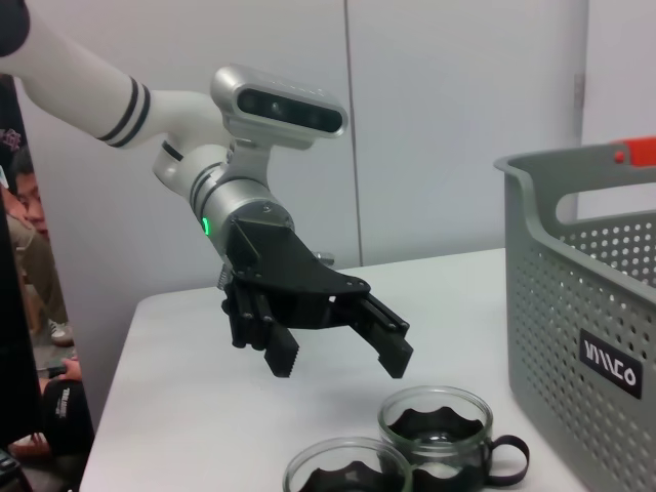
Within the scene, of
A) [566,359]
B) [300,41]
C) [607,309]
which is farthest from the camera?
[300,41]

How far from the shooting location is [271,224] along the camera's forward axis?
0.474 meters

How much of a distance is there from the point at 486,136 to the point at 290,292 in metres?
0.542

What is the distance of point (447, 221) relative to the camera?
884 millimetres

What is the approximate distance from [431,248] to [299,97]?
0.478m

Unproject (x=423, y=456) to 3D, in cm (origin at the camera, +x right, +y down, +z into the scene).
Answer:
(5.7, 13.3, 40.0)

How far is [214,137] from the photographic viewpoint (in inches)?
21.49

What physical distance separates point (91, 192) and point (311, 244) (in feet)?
0.966

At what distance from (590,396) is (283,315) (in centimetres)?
19.7

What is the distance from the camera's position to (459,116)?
838 mm

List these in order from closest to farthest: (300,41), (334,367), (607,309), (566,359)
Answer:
(607,309) < (566,359) < (334,367) < (300,41)

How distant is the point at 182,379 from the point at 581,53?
65.4cm

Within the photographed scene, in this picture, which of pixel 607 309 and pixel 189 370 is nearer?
pixel 607 309

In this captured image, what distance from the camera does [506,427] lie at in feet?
1.552

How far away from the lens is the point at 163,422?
52.8 cm

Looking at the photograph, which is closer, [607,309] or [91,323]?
[607,309]

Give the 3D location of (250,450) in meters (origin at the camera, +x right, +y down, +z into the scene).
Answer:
(-0.064, 0.154, 0.477)

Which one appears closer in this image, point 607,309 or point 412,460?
point 607,309

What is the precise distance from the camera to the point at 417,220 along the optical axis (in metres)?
0.878

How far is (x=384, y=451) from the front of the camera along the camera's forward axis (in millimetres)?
400

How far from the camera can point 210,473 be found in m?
0.457

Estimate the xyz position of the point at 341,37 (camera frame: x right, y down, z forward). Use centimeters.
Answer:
(0.9, -26.7, 78.6)

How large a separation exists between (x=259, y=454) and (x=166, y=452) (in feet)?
0.249
